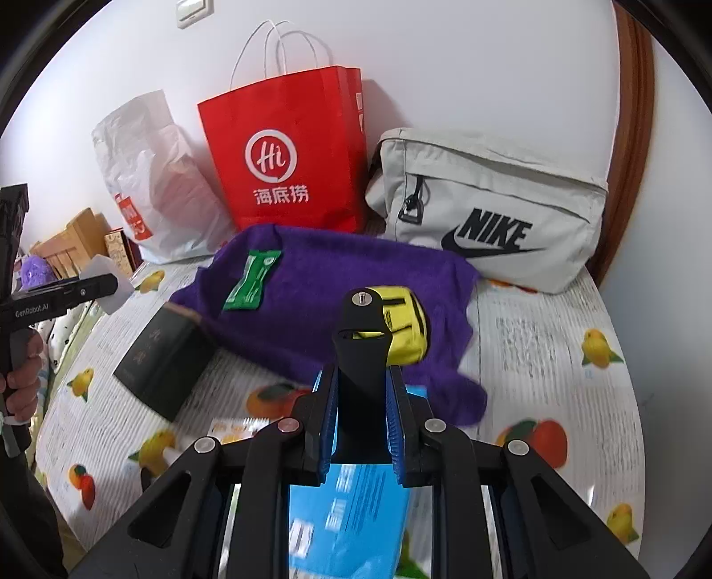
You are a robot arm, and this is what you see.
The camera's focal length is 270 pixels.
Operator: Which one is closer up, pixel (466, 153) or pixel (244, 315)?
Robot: Pixel (466, 153).
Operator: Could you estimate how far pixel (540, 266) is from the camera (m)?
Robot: About 0.306 meters.
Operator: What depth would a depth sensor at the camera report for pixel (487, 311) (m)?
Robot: About 0.315 meters.
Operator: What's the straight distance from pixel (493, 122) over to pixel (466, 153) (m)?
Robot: About 0.163 meters.
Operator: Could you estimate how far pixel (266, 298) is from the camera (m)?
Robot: About 0.351 meters.
